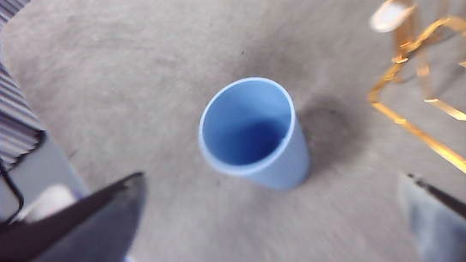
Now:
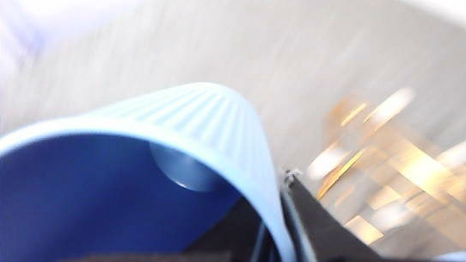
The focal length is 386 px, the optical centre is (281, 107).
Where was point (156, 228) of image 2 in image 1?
moved
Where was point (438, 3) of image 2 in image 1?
out of view
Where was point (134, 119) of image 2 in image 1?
moved
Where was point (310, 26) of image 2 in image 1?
out of view
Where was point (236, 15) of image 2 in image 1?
out of view
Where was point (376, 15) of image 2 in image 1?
out of view
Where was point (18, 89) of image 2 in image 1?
out of view
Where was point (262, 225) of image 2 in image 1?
on the gripper
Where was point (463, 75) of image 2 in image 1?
out of view
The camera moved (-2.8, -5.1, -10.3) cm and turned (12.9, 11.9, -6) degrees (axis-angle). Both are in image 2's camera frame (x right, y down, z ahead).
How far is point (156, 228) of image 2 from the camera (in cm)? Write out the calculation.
Same point in image 1: it moved, so can't triangulate
Depth by eye ≈ 16.8 cm
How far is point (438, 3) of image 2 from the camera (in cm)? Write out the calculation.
Same point in image 1: out of view, so can't triangulate
Depth by eye ≈ 72.0 cm
